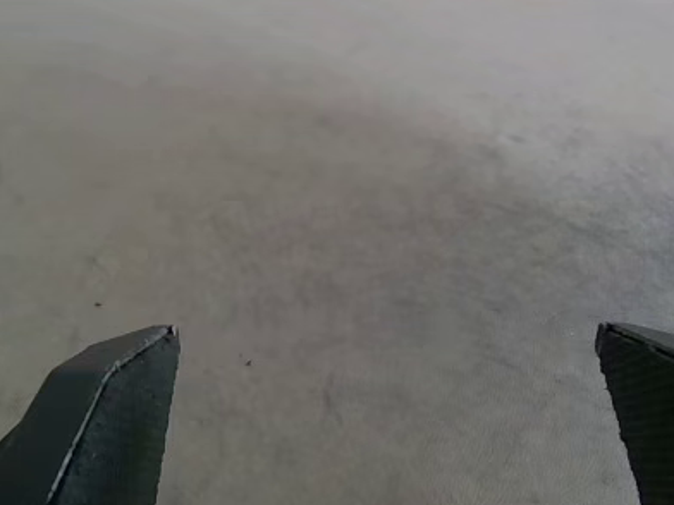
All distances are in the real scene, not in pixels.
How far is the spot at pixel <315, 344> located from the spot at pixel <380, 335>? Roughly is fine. 0.02 m
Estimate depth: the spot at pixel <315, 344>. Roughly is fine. 0.16 m
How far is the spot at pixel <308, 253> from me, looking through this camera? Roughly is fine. 0.19 m
